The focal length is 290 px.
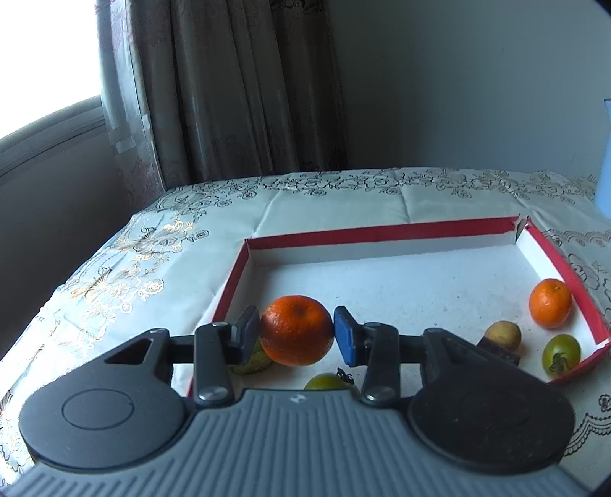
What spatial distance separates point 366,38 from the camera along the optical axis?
0.907 metres

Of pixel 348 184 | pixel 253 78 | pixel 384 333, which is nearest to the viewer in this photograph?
pixel 384 333

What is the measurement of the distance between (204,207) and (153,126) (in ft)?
0.920

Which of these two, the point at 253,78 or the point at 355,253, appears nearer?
the point at 355,253

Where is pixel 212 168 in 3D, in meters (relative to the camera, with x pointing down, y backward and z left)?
(-0.184, -0.671, 0.212)

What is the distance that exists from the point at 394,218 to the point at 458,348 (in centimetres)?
29.3

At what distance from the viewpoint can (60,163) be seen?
525 millimetres

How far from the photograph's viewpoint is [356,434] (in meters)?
0.047

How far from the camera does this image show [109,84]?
511 mm

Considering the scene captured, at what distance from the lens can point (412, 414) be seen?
0.050 m

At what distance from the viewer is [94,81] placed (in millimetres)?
537

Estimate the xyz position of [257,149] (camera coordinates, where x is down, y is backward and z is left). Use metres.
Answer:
(-0.276, -0.807, 0.119)

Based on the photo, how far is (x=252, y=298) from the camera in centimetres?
26.0

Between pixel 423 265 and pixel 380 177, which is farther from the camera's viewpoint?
pixel 380 177

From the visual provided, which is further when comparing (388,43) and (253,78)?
(388,43)

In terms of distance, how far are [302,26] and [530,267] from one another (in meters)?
1.067

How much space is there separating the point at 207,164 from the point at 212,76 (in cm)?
23.7

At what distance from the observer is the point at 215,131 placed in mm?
663

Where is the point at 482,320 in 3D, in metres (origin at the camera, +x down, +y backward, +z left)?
(0.065, -0.196, -0.154)

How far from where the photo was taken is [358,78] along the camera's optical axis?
102.0cm

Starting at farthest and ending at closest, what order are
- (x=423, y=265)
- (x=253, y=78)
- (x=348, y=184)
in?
(x=253, y=78), (x=348, y=184), (x=423, y=265)

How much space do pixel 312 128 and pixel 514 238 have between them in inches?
36.35

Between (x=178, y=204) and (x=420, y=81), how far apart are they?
3.170 feet
